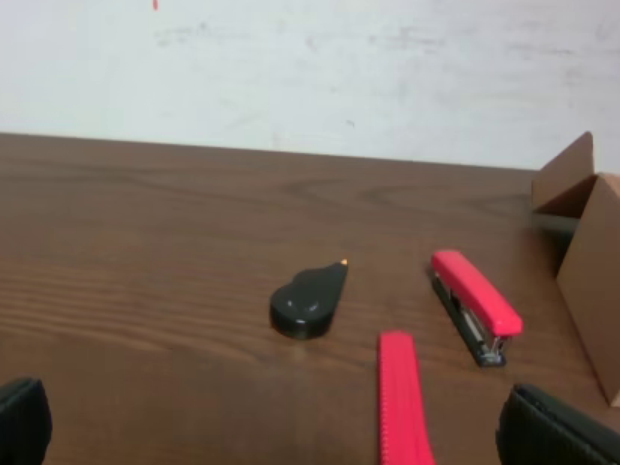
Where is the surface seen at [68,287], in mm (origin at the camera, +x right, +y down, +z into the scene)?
(-189, 43, 365)

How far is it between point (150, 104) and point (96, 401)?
40.5 cm

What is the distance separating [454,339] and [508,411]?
0.27 m

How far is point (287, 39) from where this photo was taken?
0.54 m

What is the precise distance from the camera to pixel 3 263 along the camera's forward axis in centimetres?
38.4

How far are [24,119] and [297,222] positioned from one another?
0.40m

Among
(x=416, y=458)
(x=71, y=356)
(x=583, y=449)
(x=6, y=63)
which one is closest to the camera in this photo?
(x=583, y=449)

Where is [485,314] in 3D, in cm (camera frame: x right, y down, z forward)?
(11.1, 5.2, 32.0)

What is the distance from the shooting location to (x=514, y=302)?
0.40 meters

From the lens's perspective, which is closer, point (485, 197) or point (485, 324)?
point (485, 324)

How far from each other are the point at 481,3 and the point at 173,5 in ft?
1.07

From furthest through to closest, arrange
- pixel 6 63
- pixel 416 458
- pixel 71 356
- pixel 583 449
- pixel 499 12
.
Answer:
pixel 6 63, pixel 499 12, pixel 71 356, pixel 416 458, pixel 583 449

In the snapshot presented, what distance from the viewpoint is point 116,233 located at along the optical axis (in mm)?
433

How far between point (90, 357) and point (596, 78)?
57.4 cm

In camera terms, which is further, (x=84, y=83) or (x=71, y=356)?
(x=84, y=83)

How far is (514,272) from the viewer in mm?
432

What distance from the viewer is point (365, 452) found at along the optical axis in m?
0.27

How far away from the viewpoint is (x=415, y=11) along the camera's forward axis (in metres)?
0.52

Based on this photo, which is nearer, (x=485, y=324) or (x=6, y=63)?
(x=485, y=324)

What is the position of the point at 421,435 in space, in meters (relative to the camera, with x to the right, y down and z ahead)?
(0.058, 0.108, 0.263)

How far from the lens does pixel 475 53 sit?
0.54 metres

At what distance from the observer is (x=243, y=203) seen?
0.50 metres

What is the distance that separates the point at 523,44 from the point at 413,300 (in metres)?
0.33
